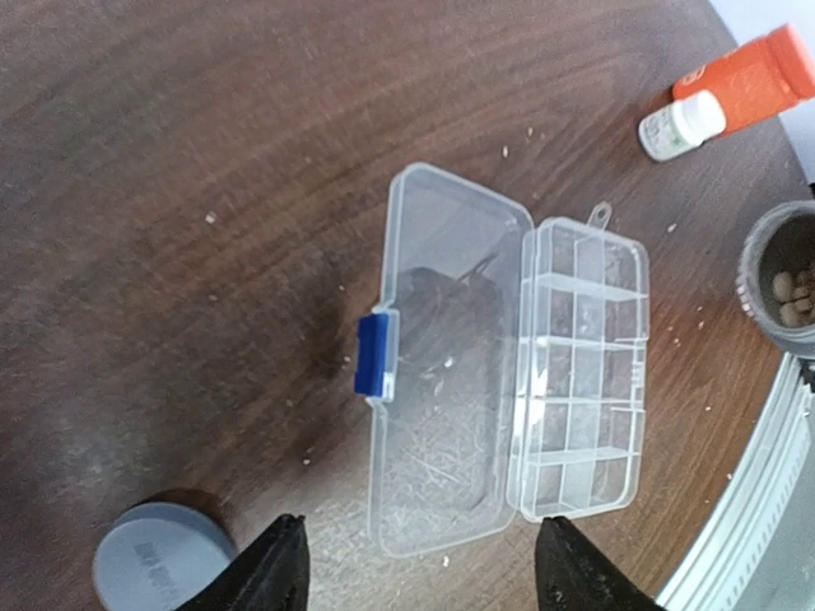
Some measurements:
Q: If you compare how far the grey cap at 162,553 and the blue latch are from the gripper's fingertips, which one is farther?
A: The grey cap
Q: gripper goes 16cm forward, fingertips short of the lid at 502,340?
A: No
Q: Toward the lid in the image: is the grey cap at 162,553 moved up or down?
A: Up
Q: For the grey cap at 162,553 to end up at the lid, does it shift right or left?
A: Right
